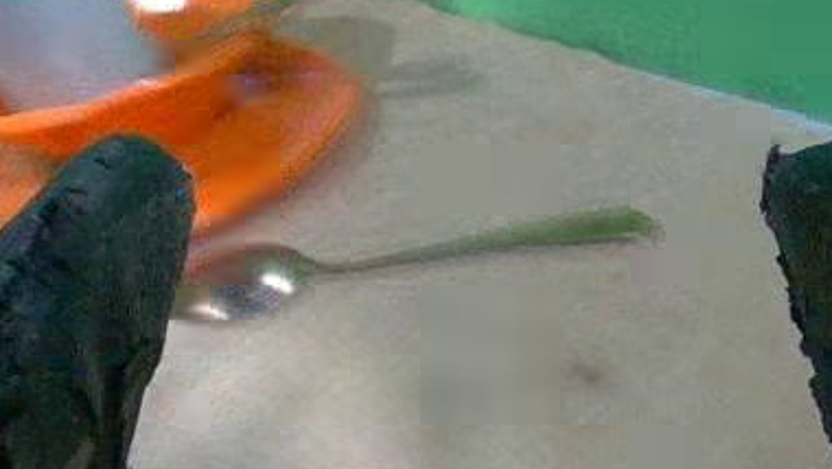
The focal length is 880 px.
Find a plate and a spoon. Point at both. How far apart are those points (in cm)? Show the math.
Plate: at (296, 99), depth: about 44.6 cm
Spoon: at (241, 283), depth: about 35.4 cm
Gap across the image: about 7.5 cm
Depth gap = 44.6 - 35.4 = 9.2 cm
Total distance = sqrt(gap across the image^2 + depth gap^2) = sqrt(7.5^2 + 9.2^2) = 11.9 cm
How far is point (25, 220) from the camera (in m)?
0.075
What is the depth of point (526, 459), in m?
0.260
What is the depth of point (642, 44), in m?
0.398
